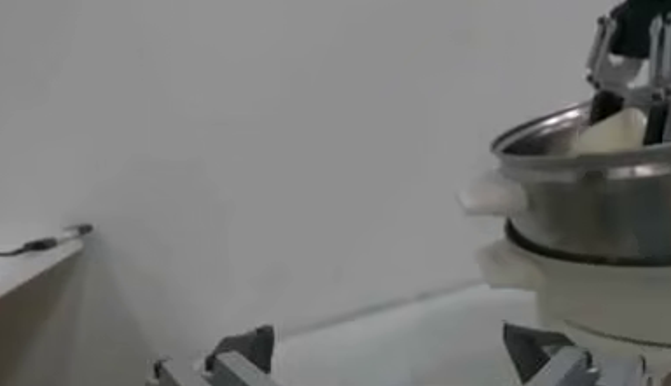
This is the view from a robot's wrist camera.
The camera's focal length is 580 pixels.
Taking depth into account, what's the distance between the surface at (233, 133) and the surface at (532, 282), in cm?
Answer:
46.4 cm or so.
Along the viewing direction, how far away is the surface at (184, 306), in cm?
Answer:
Around 81.2 cm.
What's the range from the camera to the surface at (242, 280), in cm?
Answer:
80.0 cm from the camera.
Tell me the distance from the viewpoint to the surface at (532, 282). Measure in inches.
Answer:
16.6 in or so.
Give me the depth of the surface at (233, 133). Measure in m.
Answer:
About 0.763 m from the camera.
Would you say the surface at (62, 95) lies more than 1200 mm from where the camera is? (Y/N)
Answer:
N
